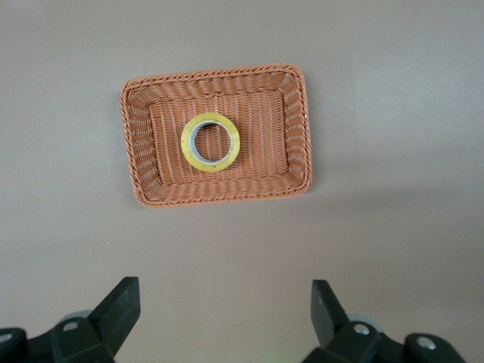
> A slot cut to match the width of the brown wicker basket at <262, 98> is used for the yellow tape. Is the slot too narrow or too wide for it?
Too wide.
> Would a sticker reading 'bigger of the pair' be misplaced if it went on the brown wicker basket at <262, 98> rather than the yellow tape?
No.
